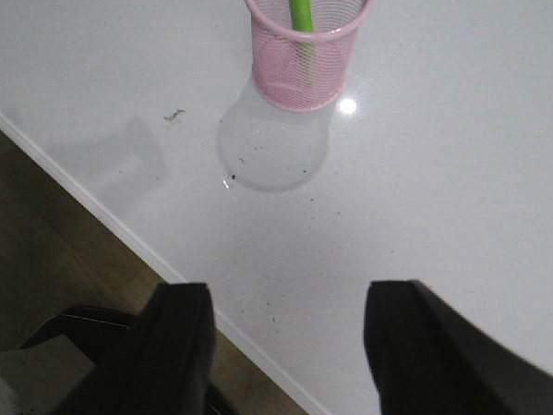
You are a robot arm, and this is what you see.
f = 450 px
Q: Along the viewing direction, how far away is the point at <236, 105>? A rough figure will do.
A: Roughly 390 millimetres.
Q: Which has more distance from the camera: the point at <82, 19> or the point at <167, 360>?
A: That would be the point at <82, 19>.
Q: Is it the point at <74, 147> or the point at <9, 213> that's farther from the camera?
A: The point at <9, 213>, by depth.
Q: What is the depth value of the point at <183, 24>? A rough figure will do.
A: It's 416 millimetres away.
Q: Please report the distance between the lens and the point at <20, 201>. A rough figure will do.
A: It's roughly 1212 millimetres from the lens.
